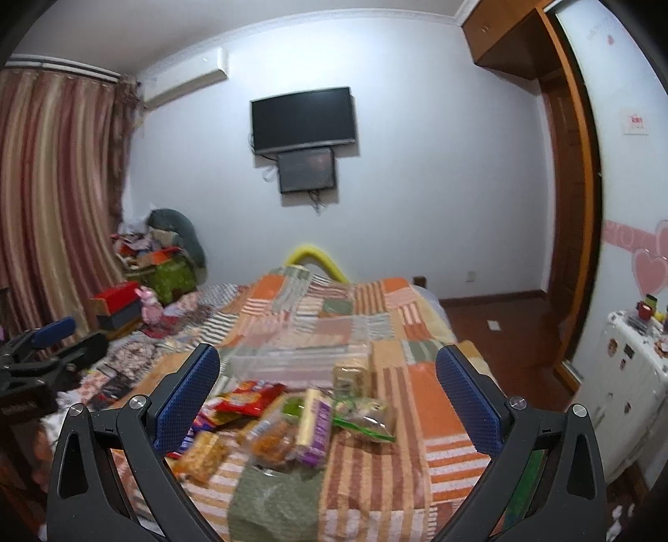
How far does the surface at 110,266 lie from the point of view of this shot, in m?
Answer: 1.44
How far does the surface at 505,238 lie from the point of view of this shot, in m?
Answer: 1.68
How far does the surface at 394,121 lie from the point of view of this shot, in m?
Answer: 1.51
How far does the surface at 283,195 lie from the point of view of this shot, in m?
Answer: 1.74
